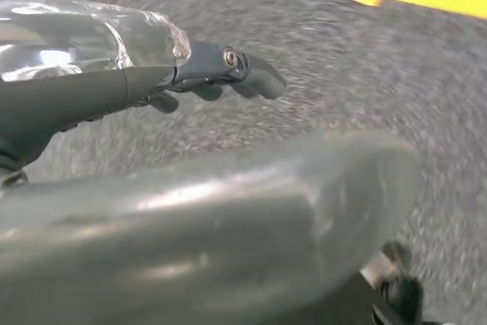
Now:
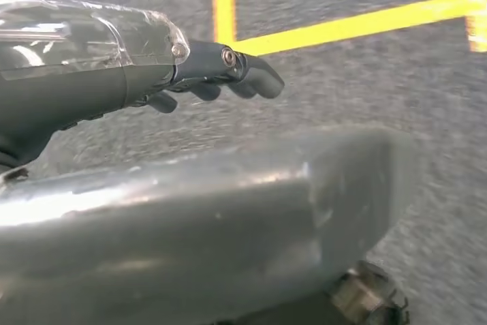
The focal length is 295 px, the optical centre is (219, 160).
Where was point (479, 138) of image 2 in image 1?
out of view
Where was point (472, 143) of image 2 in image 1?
out of view
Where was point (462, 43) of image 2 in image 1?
out of view
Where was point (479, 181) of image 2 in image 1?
out of view
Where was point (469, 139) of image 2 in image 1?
out of view
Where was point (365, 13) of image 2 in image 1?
out of view
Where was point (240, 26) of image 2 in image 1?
out of view
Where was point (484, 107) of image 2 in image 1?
out of view
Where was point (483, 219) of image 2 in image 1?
out of view
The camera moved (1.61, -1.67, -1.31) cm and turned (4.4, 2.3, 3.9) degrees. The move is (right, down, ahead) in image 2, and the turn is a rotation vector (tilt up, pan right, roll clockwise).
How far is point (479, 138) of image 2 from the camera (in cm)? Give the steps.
In image 1: out of view, so can't triangulate
Estimated depth ~ 42.5 cm
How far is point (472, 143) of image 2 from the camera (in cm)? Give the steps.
In image 1: out of view, so can't triangulate
Estimated depth ~ 42.6 cm
